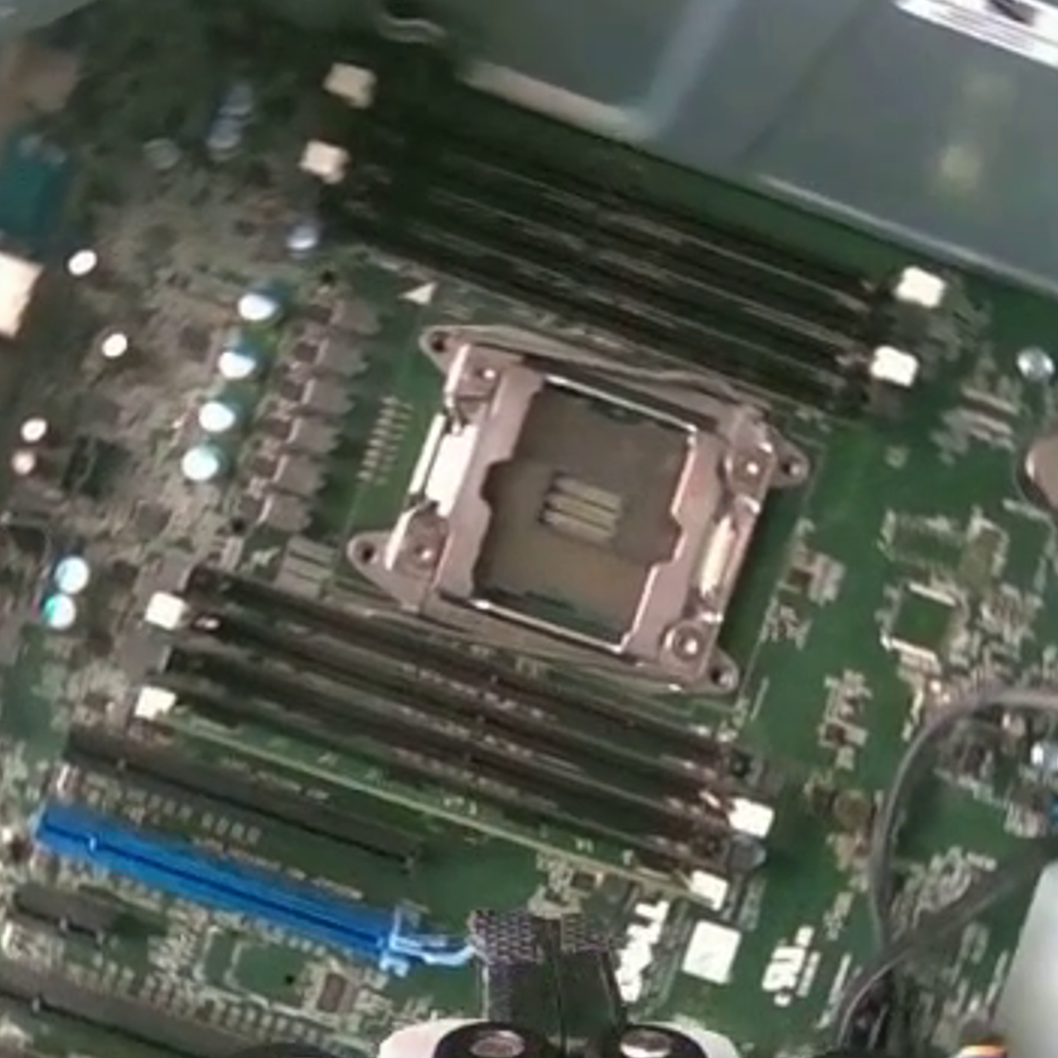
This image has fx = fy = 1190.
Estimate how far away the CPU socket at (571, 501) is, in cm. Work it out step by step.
Actual size ≈ 8.4 cm
Endpoints: (422, 452), (743, 559)
Size in pixels = √((743 - 422)² + (559 - 452)²) = 338 px
Depth = focal length · actual size / size in pixels = 1190 · 8.4 / 338 = 29.6 cm
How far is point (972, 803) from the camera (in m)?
0.301
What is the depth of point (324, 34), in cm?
30.0
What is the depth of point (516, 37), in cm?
27.2
